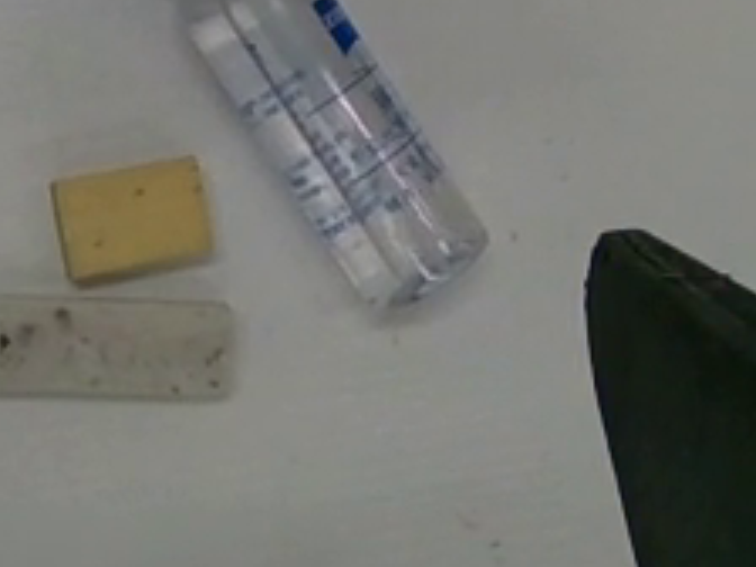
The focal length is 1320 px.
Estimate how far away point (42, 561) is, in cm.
28.7
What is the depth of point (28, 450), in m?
0.289
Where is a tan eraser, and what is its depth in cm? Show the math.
Pixel: (133, 217)
Endpoints: (58, 235), (207, 205)
Apparent span = sqrt((207 - 58)**2 + (235 - 205)**2) = 152 px
Real span ~ 3.3 cm
Distance = focal length * real span / apparent span = 1320 * 3.3 / 152 = 28.7 cm
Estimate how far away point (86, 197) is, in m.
0.287
